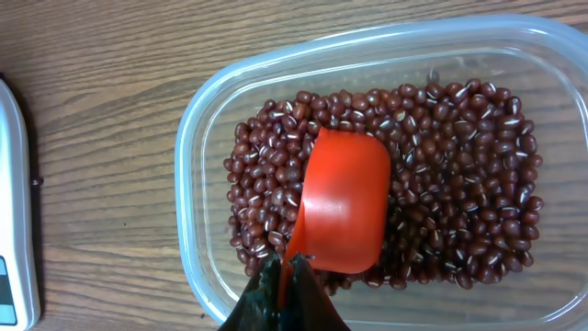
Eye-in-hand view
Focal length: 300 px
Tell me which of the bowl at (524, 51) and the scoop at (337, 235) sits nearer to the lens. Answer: scoop
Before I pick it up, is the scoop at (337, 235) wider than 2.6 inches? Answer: no
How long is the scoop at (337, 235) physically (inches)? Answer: 2.2
